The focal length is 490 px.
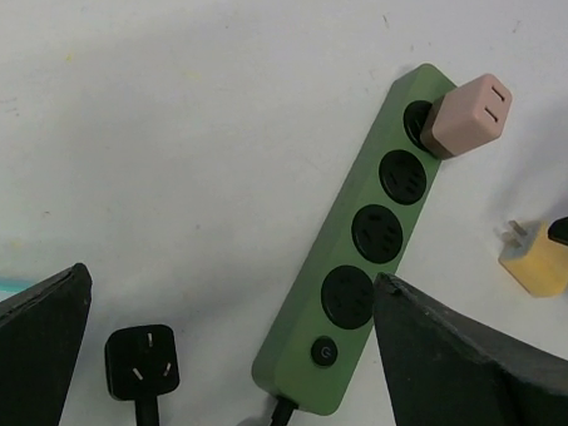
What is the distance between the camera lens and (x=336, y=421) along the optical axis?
0.980ft

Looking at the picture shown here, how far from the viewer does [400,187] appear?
31.9 cm

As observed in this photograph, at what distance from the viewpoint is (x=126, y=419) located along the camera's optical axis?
0.806 feet

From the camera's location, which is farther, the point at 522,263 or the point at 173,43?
the point at 522,263

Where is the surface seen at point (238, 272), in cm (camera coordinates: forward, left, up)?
(29.1, 2.7, -3.6)

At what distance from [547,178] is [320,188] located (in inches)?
8.92

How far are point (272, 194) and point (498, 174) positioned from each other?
20.4 cm

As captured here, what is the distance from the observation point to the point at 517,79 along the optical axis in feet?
1.454

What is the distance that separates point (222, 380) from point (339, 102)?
203mm

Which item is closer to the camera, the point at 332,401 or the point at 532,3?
the point at 332,401

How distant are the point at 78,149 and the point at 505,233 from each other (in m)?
0.321

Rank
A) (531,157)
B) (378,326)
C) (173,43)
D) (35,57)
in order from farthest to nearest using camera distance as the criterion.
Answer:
(531,157)
(173,43)
(35,57)
(378,326)

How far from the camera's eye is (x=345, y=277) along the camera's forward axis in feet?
0.944

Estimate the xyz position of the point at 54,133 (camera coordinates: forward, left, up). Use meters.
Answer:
(0.259, 0.125, 0.043)

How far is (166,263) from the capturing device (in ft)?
0.894

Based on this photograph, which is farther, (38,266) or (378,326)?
(38,266)

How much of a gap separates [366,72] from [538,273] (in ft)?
0.640

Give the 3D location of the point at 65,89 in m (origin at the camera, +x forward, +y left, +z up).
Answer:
(0.267, 0.122, 0.069)

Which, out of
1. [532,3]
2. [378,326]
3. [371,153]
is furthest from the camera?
[532,3]

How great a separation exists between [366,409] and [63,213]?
217 millimetres

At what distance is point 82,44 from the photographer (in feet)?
0.906

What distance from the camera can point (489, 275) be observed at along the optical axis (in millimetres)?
380

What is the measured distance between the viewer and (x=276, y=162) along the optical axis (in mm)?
318
